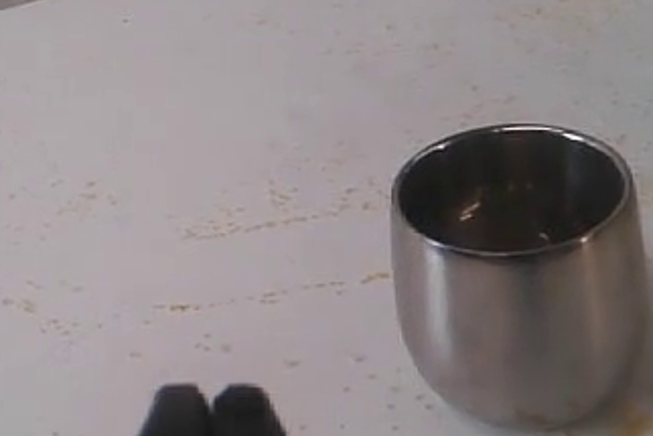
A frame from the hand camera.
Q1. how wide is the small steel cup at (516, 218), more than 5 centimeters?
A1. yes

